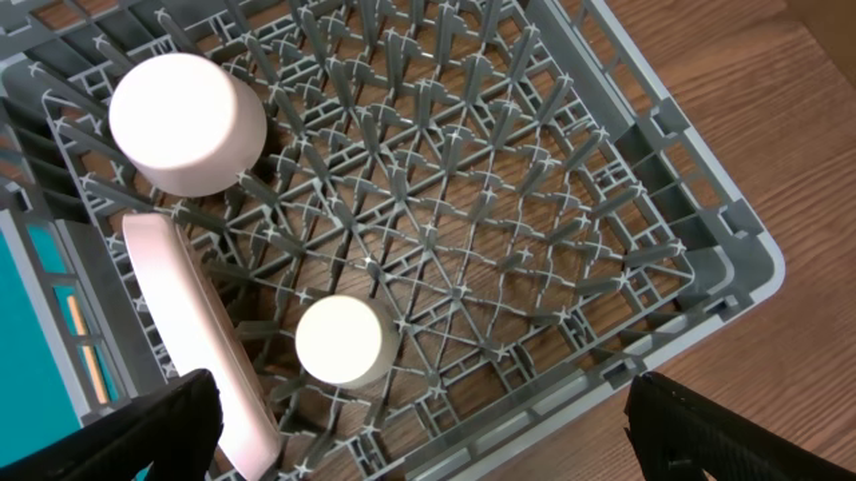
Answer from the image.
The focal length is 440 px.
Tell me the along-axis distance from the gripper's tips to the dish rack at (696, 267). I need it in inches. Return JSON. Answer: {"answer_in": 10.8}
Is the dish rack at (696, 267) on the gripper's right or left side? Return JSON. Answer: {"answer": "right"}
